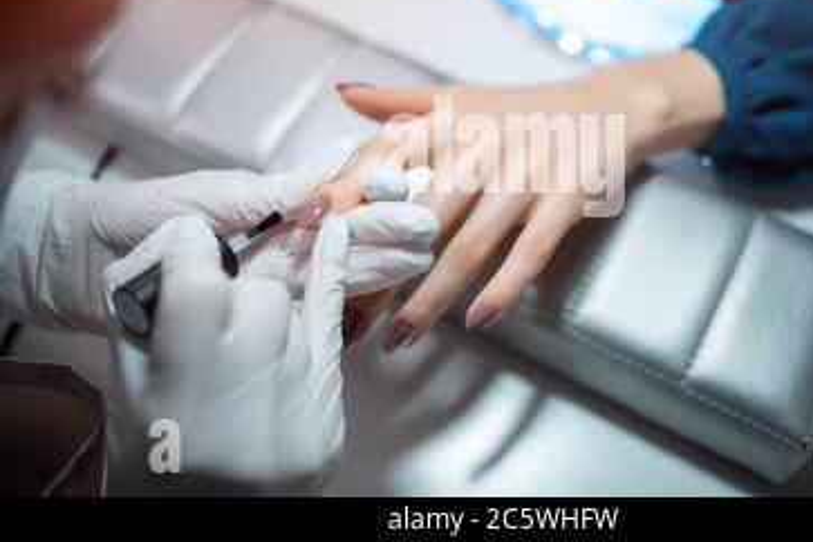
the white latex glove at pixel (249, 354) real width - 11.0 centimeters
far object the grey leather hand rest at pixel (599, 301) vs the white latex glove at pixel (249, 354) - the grey leather hand rest
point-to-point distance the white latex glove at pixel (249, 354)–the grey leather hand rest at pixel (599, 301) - 17.8 centimeters
